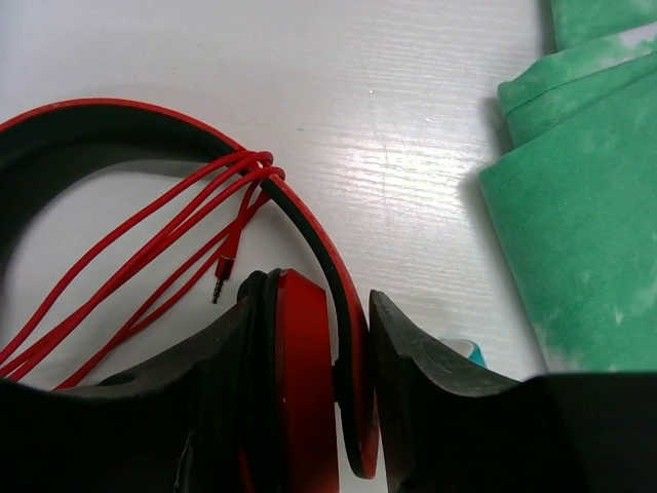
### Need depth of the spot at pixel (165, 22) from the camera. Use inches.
Somewhere near 7.6 inches.

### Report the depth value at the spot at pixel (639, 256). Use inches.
It's roughly 6.4 inches from the lens.

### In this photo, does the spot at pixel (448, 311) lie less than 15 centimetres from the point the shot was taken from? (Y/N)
N

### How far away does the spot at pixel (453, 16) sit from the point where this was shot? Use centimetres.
The depth is 19.3 centimetres.

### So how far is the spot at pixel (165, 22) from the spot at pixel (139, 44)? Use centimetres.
Roughly 1.7 centimetres.

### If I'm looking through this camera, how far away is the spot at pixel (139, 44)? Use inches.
It's roughly 7.6 inches from the lens.

